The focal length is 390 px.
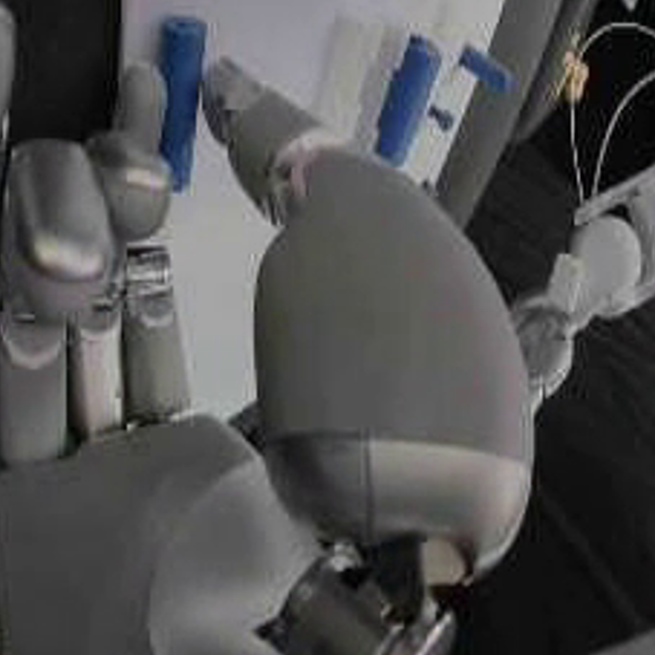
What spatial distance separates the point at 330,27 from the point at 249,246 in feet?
0.340

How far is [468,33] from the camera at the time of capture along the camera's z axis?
28.4 cm

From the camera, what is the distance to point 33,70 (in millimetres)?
78

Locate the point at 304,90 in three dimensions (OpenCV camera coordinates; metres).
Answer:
(-0.007, -0.089, 0.172)

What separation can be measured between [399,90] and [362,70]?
0.022 m

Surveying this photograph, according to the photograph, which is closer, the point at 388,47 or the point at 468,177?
the point at 388,47

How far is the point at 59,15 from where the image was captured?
74mm

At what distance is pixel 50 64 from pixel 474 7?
31.4cm

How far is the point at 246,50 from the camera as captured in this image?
0.431 feet

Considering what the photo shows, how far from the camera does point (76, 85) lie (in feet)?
0.300

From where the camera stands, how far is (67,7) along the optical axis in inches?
2.95

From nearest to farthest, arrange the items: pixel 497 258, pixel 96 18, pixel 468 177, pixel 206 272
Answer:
1. pixel 96 18
2. pixel 206 272
3. pixel 468 177
4. pixel 497 258

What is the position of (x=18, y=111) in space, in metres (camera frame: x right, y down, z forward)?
(-0.090, -0.049, 0.081)

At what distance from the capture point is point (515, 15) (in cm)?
38.4

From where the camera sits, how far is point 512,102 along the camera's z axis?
1.966 ft

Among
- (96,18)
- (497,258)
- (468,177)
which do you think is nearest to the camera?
(96,18)

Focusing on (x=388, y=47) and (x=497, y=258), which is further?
(x=497, y=258)

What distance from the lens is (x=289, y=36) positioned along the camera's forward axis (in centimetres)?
14.4

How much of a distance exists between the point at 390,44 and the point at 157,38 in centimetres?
15.2

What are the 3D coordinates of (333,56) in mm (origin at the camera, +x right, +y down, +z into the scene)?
(8, -104, 173)

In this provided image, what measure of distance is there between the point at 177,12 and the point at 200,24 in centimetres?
1.2
